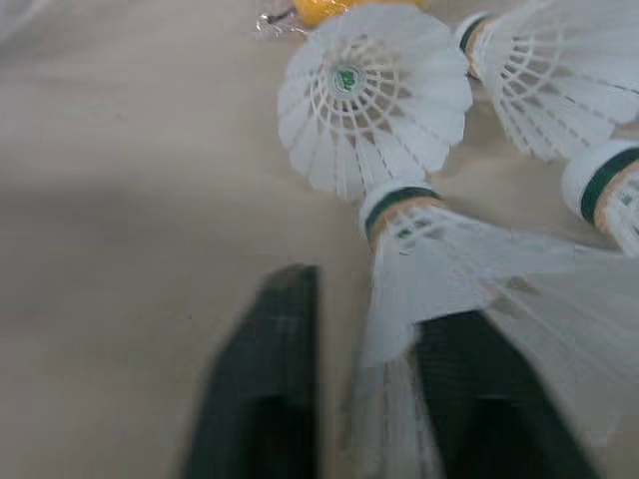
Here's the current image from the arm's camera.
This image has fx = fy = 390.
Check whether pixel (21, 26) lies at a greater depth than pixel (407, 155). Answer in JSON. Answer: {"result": true}
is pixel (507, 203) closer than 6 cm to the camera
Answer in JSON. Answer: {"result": false}
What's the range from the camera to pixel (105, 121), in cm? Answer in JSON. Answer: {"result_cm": 21.5}
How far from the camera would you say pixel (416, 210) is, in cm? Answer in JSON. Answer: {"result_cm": 11.5}
